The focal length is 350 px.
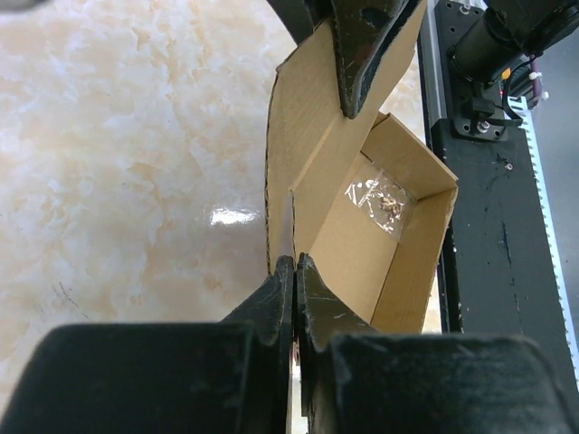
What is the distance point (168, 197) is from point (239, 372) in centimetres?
28.4

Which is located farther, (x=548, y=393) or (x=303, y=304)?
(x=303, y=304)

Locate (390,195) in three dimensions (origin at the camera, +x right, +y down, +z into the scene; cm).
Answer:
(9.1, -2.1, 33.3)

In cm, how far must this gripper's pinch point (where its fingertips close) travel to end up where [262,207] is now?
17.1

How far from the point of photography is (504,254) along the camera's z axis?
35.7 centimetres

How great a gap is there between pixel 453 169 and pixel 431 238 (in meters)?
0.122

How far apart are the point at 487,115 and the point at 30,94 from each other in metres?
0.454

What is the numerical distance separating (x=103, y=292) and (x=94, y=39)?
23.4cm

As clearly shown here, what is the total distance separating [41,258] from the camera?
0.261m

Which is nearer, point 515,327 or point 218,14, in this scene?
point 515,327

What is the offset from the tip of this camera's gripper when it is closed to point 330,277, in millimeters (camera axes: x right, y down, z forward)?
(29, 30, 141)

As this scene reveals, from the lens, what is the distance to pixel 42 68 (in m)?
0.305

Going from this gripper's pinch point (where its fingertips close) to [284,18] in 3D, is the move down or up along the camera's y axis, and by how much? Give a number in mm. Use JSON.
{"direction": "up", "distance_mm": 80}

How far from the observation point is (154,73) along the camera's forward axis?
32.9 cm

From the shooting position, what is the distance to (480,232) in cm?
36.0

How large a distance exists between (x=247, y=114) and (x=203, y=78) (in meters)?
0.056

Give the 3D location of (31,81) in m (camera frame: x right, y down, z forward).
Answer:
(-0.225, -0.116, 0.299)

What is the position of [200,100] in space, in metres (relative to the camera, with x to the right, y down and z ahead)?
(-0.088, -0.110, 0.333)

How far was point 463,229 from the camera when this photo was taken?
0.357 m

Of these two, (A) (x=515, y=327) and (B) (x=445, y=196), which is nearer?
(B) (x=445, y=196)

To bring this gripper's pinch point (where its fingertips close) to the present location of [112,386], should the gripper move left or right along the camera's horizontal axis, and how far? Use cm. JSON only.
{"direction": "left", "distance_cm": 1.7}

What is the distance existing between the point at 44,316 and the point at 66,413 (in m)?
0.277

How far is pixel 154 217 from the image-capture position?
11.41 inches

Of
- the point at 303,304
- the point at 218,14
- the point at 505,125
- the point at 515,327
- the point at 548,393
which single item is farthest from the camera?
the point at 505,125

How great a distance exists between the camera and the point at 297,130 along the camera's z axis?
11.6 cm

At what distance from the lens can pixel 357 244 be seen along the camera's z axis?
30.6 cm

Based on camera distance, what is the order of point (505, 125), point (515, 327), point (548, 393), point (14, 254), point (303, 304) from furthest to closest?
point (505, 125)
point (515, 327)
point (14, 254)
point (303, 304)
point (548, 393)
